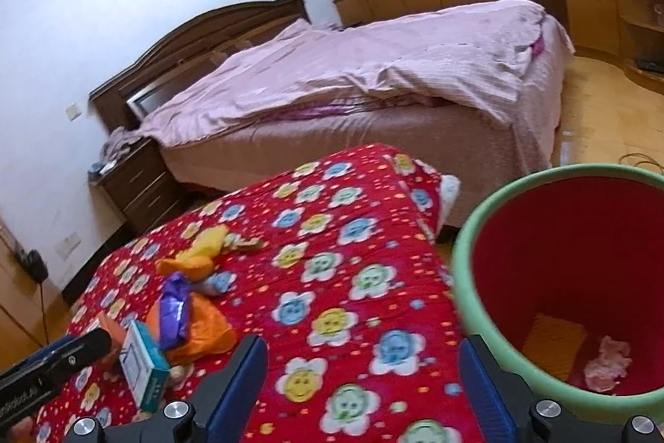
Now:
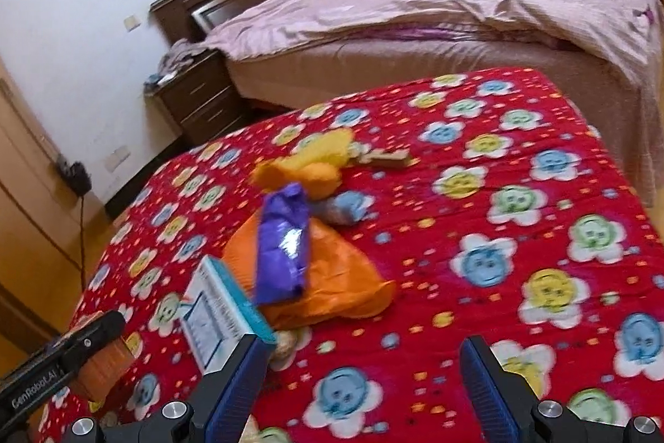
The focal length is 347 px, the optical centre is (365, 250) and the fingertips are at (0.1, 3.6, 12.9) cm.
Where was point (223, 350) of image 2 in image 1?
[141, 380]
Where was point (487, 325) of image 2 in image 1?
[286, 349]
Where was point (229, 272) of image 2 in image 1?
[148, 331]
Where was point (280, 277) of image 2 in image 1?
[170, 331]
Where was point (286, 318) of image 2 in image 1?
[179, 357]
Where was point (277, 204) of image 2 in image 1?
[168, 286]
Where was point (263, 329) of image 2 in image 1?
[161, 364]
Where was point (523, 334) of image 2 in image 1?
[308, 352]
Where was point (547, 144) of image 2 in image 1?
[356, 215]
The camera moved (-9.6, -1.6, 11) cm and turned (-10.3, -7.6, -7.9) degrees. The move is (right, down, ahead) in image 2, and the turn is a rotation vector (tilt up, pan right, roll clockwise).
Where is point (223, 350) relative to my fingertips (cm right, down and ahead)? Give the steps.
Same point in image 1: (141, 380)
Lens distortion: too large to triangulate
Depth ~ 17.2 cm
Right of the camera ~ -7.8 cm
Down from the camera ~ 5.5 cm
From the fingertips = (right, down, depth) - fingertips = (-7.8, 5.5, 17.2) - (0.1, 3.6, 12.9) = (-7.9, 1.9, 4.3) cm
Is that point where the fingertips would close? no
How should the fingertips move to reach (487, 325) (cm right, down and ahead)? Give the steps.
Same point in image 1: (286, 349)
Lens distortion: too large to triangulate
Depth ~ 16.8 cm
Right of the camera ~ 6.3 cm
Down from the camera ~ 3.9 cm
From the fingertips = (right, down, depth) - fingertips = (6.3, 3.9, 16.8) - (0.1, 3.6, 12.9) = (6.2, 0.3, 3.9) cm
Is that point where the fingertips would close? no
